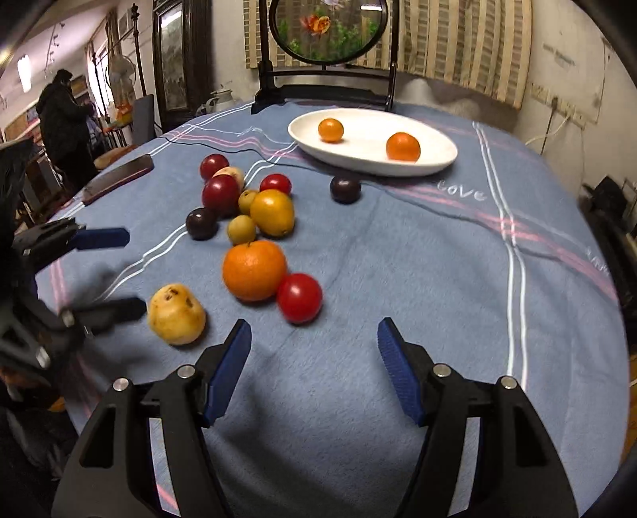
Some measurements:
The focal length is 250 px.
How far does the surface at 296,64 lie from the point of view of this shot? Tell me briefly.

Roughly 99.5 cm.

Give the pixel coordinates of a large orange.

254,269

